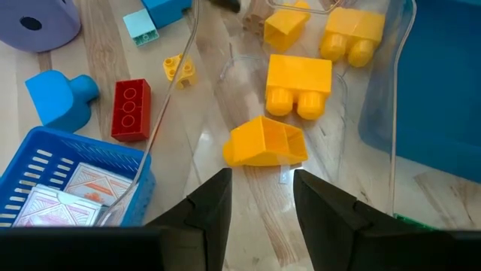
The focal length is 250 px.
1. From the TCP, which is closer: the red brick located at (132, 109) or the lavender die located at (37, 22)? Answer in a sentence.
The red brick, it's closer.
